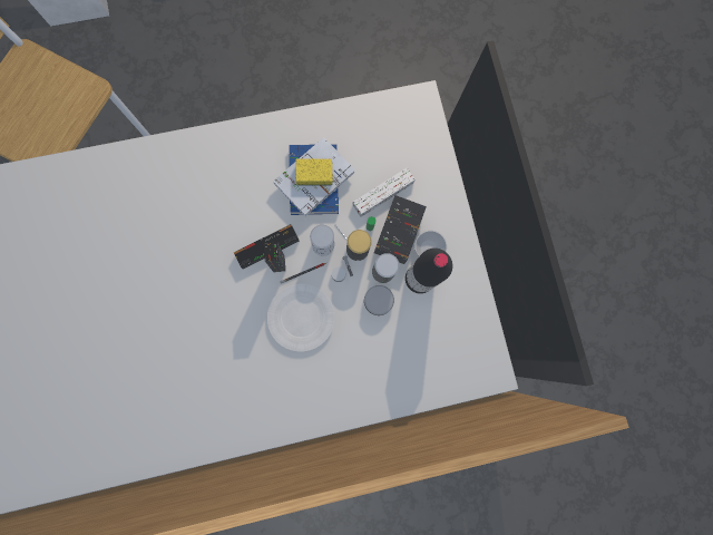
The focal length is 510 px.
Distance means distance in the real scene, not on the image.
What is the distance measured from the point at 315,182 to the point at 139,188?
52.5cm

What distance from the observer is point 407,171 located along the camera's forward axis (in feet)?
4.953

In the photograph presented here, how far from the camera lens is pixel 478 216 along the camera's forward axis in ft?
6.125

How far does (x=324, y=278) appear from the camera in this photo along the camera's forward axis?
58.51 inches

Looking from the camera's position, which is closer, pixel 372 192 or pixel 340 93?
pixel 372 192

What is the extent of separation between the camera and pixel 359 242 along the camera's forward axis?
4.535 feet

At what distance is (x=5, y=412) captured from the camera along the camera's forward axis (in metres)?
1.392

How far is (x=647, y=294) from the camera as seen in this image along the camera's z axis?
237.1 cm

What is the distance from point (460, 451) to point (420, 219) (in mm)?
690

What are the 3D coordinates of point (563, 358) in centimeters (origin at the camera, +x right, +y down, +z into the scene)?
(57.2, 25.1, 142.1)

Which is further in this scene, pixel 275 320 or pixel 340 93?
pixel 340 93

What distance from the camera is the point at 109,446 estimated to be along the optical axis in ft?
4.556

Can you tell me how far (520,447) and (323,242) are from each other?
28.03 inches

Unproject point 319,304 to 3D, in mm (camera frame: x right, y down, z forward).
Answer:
(-107, 107, 1466)

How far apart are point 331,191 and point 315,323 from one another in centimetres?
38.3

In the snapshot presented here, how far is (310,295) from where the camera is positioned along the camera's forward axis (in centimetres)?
146.7

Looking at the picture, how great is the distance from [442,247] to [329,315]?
384 mm

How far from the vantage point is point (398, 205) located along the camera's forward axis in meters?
1.459

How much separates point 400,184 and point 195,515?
99.0 centimetres

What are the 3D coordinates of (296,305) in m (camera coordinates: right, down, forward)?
(-0.170, 0.110, 1.466)
